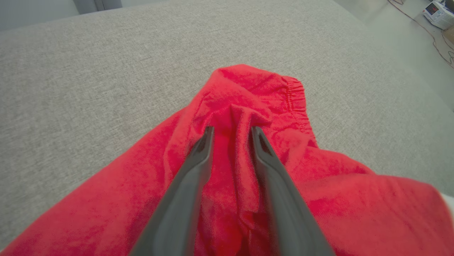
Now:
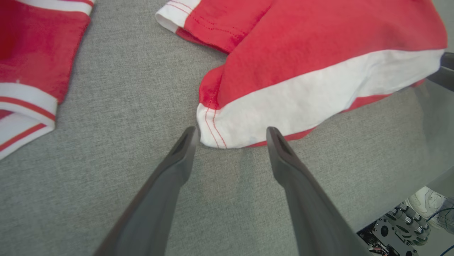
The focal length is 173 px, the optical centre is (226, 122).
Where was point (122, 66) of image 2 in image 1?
out of view
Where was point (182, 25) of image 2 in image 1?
out of view
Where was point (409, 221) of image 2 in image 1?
out of view
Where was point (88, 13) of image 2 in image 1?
out of view
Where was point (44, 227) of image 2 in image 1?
out of view
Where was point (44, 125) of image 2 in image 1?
out of view
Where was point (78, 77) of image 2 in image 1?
out of view
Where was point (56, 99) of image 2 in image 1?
out of view
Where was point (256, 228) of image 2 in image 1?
out of view
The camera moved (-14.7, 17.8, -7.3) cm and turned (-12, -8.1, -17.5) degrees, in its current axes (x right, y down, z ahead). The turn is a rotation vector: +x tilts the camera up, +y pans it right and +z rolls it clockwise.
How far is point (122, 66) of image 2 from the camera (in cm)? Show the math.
Match in image 1: out of view, so can't triangulate
Depth by eye ≈ 12.5 cm
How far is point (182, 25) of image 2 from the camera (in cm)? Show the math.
Match in image 1: out of view, so can't triangulate
Depth by eye ≈ 12.5 cm
